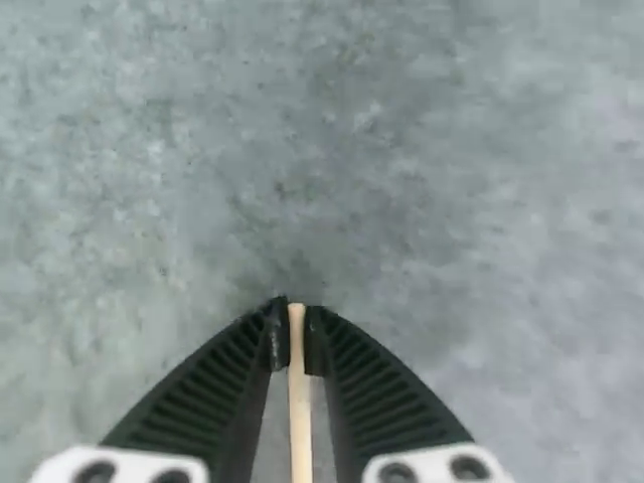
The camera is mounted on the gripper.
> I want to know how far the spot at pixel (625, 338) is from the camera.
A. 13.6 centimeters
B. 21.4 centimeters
A. 13.6 centimeters
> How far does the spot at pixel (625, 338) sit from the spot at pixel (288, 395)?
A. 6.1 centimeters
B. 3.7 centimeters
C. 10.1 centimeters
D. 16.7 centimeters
C. 10.1 centimeters
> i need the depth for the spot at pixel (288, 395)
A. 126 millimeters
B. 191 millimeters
A. 126 millimeters
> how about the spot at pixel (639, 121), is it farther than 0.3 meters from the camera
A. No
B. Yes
A. No
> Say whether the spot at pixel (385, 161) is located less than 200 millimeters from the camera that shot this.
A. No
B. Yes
B. Yes
